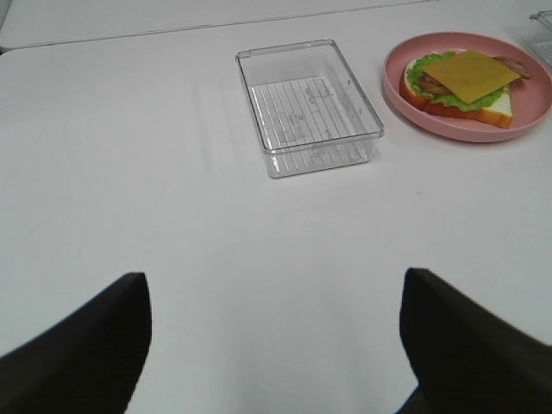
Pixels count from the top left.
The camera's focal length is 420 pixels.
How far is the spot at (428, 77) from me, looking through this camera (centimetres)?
46.6 centimetres
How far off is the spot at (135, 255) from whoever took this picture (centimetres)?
34.3 centimetres
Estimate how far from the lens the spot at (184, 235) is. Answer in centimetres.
35.5 centimetres
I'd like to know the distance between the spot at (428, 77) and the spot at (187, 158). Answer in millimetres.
273 millimetres
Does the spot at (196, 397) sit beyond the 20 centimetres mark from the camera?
Yes
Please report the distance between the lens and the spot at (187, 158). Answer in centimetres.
41.6 centimetres
